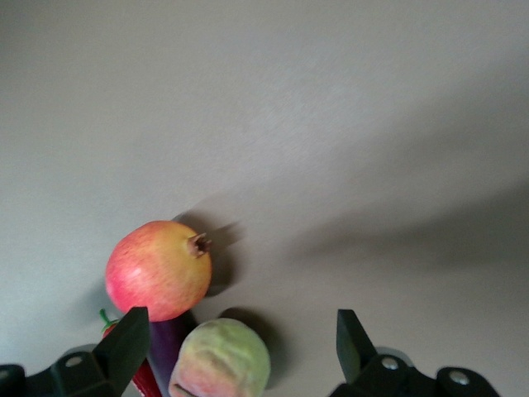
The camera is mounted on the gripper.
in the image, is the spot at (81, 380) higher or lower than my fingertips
lower

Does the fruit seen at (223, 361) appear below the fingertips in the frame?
yes

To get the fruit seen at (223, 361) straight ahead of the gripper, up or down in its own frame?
down

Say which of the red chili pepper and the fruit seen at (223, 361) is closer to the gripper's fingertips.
fruit

